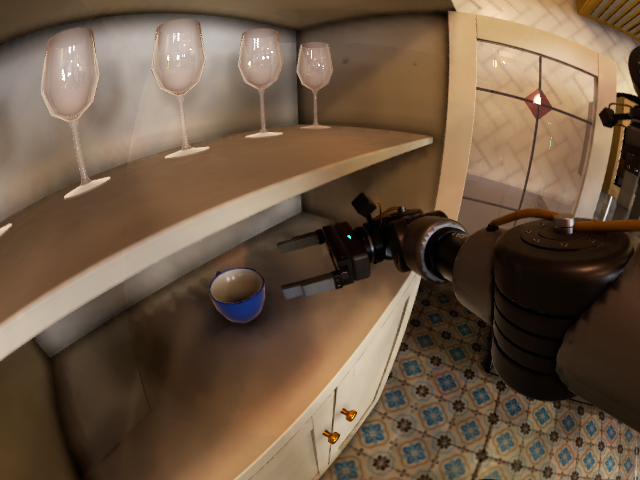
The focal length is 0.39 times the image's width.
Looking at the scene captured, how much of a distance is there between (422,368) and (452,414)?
1.062ft

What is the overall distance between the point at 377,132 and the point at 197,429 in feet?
1.826

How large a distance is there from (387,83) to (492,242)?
454mm

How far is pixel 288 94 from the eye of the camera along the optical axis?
0.578 metres

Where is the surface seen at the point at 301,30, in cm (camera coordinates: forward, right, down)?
(50.1, -4.9, -55.0)

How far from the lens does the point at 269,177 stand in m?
0.166

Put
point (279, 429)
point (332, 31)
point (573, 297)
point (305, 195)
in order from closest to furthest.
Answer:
point (573, 297)
point (279, 429)
point (332, 31)
point (305, 195)

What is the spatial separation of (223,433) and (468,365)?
56.18 inches

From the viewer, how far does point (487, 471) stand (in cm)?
60.0

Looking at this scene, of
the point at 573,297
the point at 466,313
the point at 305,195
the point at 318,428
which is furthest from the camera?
the point at 466,313

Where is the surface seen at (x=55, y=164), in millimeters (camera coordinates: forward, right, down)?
(221, -410, -117)

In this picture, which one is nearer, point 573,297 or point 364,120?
point 573,297

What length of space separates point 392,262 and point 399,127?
0.971 feet

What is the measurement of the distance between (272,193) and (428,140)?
39.6 centimetres

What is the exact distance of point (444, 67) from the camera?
37.1 cm

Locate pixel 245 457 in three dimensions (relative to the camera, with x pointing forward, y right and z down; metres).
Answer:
(0.200, -0.084, 0.245)

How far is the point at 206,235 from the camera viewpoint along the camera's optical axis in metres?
0.123

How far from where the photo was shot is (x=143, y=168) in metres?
0.250

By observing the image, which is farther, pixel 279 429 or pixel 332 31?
pixel 332 31

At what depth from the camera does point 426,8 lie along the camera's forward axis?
0.307 meters

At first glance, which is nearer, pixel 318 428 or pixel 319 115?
pixel 318 428

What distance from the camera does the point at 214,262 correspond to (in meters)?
0.538

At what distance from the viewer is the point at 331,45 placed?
0.482 metres
